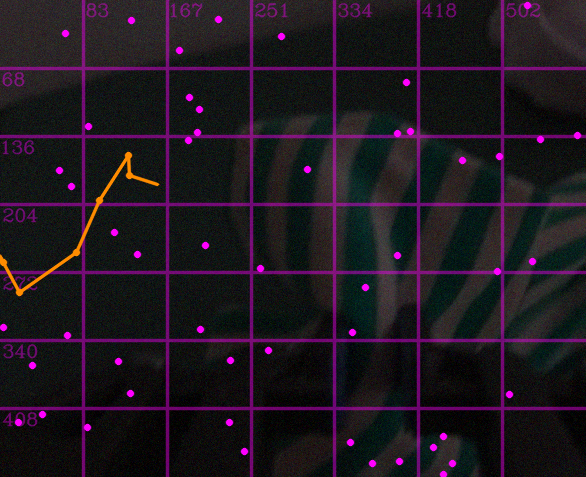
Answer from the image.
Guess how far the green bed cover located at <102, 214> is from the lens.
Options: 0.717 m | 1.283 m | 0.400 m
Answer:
0.400 m
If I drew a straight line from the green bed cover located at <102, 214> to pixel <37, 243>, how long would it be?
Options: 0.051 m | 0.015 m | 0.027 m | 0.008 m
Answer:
0.051 m
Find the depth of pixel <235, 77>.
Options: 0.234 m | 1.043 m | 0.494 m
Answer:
0.494 m
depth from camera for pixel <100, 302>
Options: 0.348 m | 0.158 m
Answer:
0.348 m
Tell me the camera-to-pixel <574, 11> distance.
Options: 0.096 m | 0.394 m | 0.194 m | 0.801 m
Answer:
0.394 m
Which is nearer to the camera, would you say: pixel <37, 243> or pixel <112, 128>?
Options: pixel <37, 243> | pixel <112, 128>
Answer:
pixel <37, 243>
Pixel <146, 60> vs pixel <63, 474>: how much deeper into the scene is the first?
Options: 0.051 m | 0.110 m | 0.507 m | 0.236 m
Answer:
0.507 m
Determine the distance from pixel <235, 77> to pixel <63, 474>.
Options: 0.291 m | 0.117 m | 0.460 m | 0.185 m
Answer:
0.460 m
